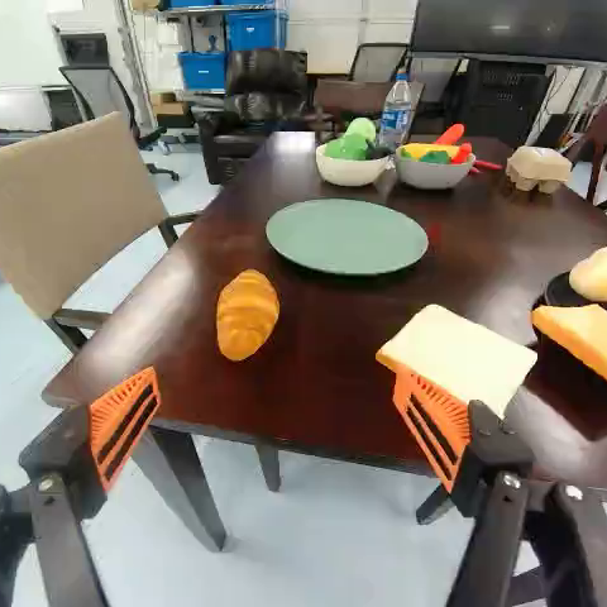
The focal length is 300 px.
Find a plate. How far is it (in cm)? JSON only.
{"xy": [348, 237], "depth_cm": 49.0}
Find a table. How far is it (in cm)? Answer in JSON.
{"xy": [328, 342], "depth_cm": 32.4}
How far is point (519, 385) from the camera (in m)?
0.26
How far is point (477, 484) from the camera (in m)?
0.11
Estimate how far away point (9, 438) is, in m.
1.01
